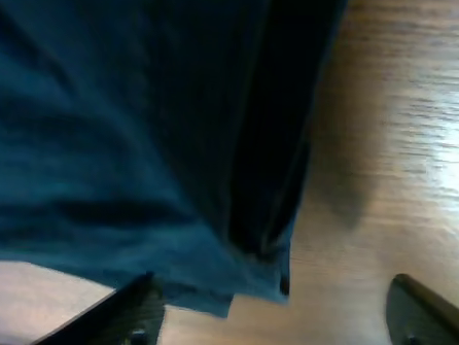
From the wrist camera's point of view, how high or low is the navy cloth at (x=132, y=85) relative to the gripper's aim? Measure in cm. Reply in plain English.
Roughly 5.4 cm up.
Work out how far left or right the navy cloth is from the claw. Measure in cm. Reply in plain English.
Approximately 3.7 cm left.
how far forward must the claw go to be level with the navy cloth
Measure in cm. Reply in plain English.
Around 1.5 cm forward.
